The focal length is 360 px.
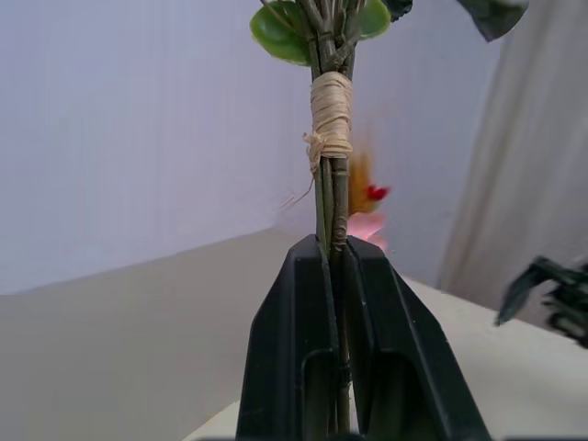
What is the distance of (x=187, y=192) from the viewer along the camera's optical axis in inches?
30.28

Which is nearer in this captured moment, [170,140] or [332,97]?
[332,97]

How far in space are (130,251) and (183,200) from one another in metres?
0.148

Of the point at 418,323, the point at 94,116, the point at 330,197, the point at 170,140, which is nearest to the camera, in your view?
the point at 418,323

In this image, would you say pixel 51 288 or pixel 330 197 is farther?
pixel 51 288

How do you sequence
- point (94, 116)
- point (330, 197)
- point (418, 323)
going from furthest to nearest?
1. point (94, 116)
2. point (330, 197)
3. point (418, 323)

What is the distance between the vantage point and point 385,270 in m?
0.077

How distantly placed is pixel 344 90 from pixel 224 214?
2.610 feet

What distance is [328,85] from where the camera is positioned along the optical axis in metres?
0.095

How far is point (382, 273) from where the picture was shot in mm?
77

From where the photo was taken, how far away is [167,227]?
2.467 ft

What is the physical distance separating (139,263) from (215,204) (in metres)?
0.212

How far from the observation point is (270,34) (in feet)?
0.354

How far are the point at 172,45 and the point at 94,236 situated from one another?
370 millimetres

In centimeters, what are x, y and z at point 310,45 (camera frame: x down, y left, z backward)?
(-5.0, -0.5, -10.1)

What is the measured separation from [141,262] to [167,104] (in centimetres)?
31.5

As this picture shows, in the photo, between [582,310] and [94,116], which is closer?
[582,310]

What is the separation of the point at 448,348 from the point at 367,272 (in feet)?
0.070

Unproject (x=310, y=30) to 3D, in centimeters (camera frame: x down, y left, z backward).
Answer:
(-5.4, -0.5, -10.1)

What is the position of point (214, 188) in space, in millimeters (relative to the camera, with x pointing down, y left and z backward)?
(-75, 180, -824)

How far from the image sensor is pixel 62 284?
0.611 m

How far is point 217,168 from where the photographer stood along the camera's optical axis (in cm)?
81.5

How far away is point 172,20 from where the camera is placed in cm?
63.7
